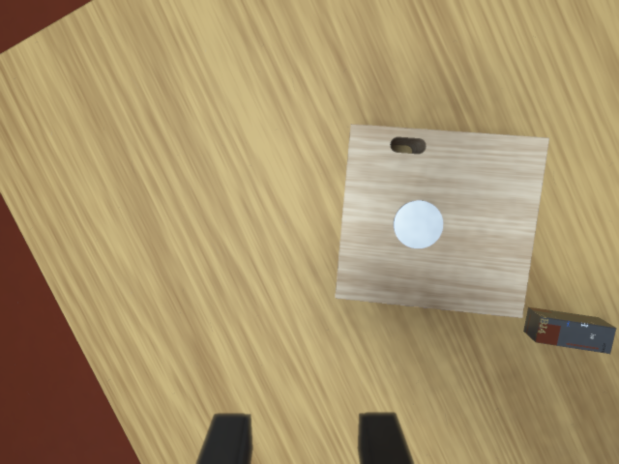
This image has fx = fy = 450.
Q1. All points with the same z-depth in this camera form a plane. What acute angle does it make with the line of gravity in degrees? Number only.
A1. 81

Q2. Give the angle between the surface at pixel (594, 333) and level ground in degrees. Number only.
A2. 0

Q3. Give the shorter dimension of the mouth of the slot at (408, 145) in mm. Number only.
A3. 11

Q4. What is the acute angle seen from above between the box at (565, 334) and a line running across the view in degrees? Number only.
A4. 7

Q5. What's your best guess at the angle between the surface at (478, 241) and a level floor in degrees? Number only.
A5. 0

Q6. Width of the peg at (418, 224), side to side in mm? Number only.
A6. 33

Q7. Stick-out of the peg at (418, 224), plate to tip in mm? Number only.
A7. 7

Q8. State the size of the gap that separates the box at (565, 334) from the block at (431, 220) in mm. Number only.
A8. 36

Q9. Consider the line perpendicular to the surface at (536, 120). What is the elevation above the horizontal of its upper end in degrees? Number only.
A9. 90

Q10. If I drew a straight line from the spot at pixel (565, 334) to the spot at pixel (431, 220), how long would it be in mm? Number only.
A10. 163

